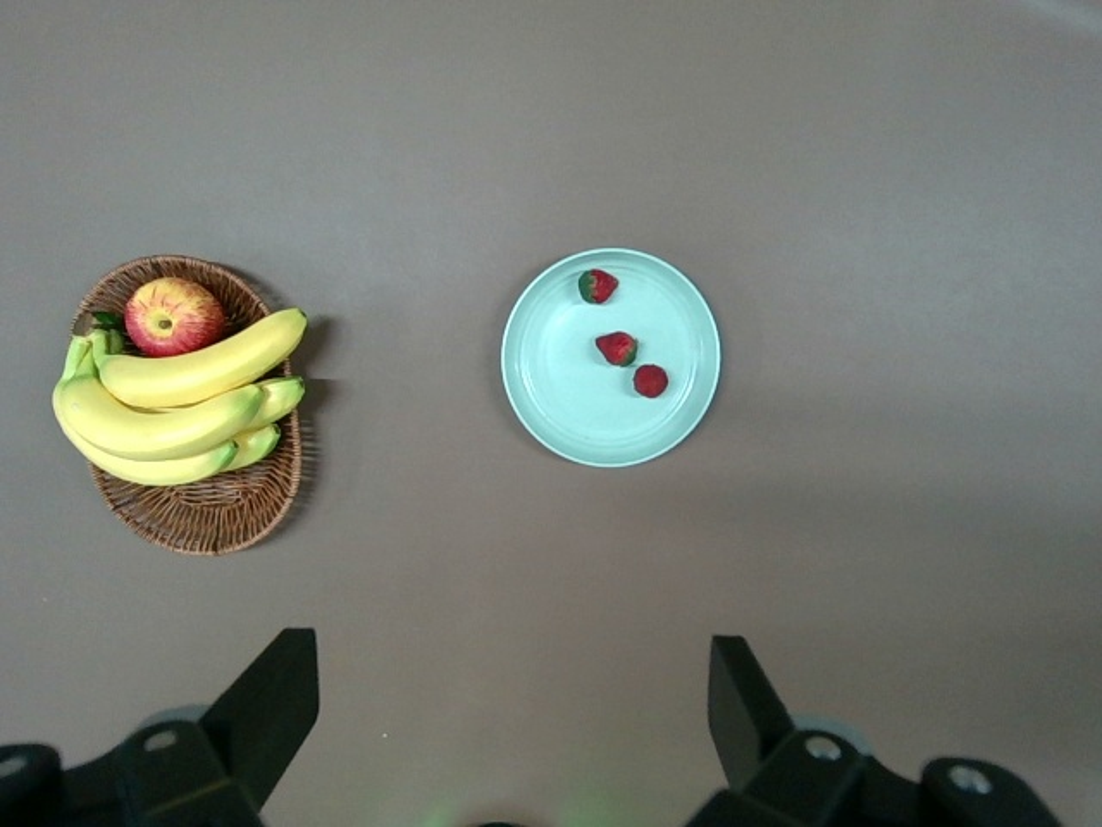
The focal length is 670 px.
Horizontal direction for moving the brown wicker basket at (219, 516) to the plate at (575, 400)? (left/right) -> right
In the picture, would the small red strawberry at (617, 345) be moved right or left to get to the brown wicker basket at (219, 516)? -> left
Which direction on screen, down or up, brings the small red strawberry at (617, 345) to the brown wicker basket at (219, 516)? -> down
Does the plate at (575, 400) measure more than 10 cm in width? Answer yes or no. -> yes
